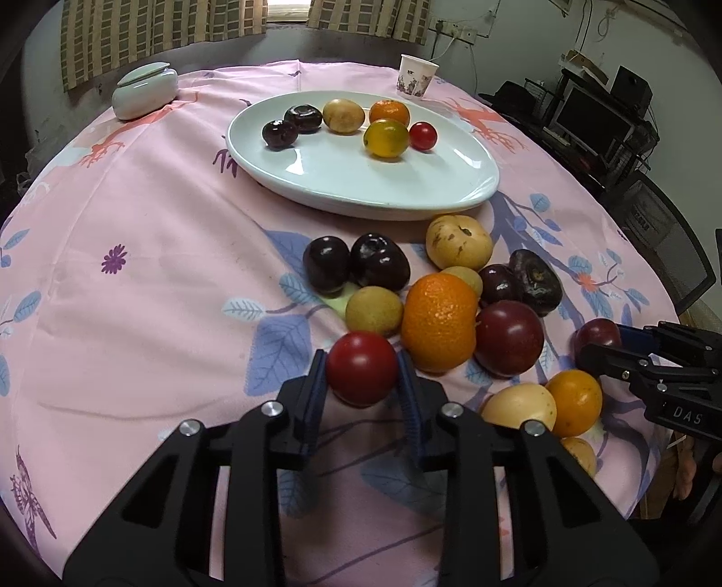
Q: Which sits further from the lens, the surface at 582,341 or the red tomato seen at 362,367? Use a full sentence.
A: Given the red tomato seen at 362,367 and the surface at 582,341, the farther one from the lens is the surface at 582,341.
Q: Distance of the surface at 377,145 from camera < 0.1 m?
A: nope
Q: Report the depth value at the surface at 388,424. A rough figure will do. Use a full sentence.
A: In camera coordinates, the surface at 388,424 has a depth of 0.11 m.
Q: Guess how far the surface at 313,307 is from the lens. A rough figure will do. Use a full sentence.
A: The surface at 313,307 has a depth from the camera of 0.14 m.
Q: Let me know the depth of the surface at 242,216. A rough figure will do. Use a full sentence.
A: Relative to the camera, the surface at 242,216 sits at a depth of 0.17 m.
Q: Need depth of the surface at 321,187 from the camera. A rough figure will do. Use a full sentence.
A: The camera sees the surface at 321,187 at a depth of 0.20 m.
